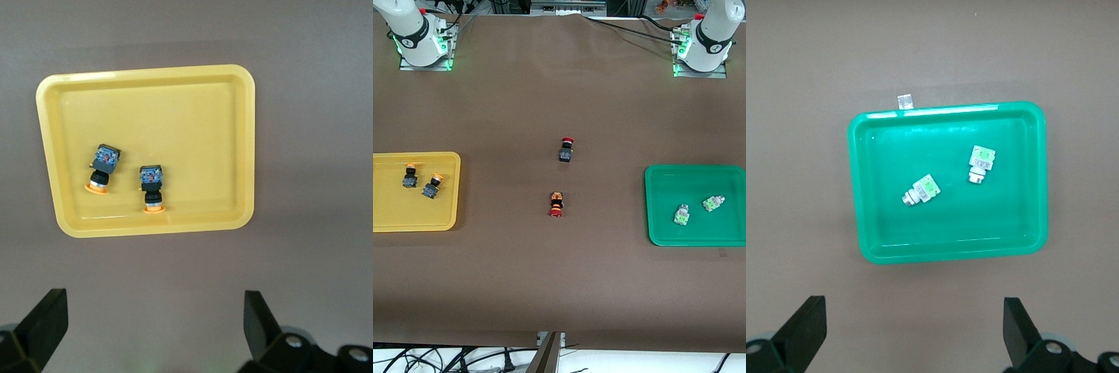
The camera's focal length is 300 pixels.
> Could you tell me how far to the left or right the yellow tray seen at 155,225 is from the fingers?
1.1 in to the left
> What distance along the pointing axis separates the jaws from the yellow tray seen at 155,225?
13.7 in
